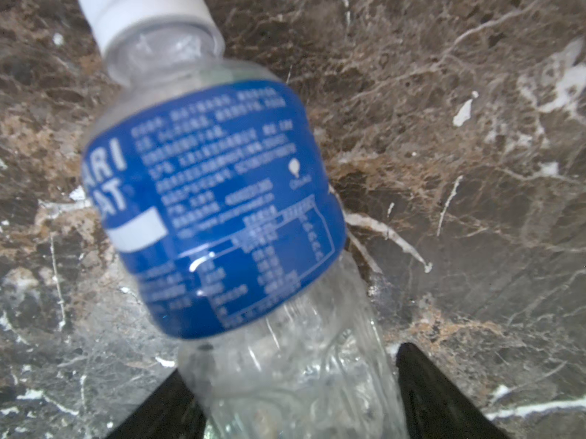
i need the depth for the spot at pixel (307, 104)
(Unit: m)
0.10 m
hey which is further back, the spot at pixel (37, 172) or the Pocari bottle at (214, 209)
The spot at pixel (37, 172)
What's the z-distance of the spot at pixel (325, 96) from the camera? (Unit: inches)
4 in
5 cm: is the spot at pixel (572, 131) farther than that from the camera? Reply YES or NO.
YES
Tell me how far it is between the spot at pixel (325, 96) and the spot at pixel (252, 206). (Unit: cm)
7 cm
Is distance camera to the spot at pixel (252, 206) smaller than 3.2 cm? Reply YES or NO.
NO
